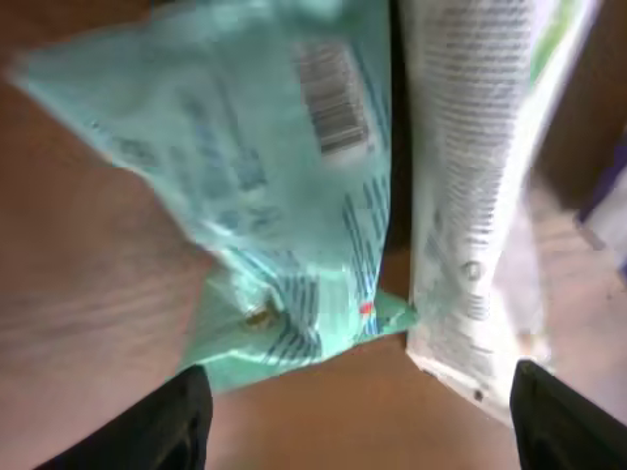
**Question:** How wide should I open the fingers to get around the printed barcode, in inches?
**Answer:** 0.5 inches

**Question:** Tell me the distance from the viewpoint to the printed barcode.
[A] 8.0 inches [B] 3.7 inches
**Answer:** B

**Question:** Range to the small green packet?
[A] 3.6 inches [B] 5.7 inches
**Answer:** A

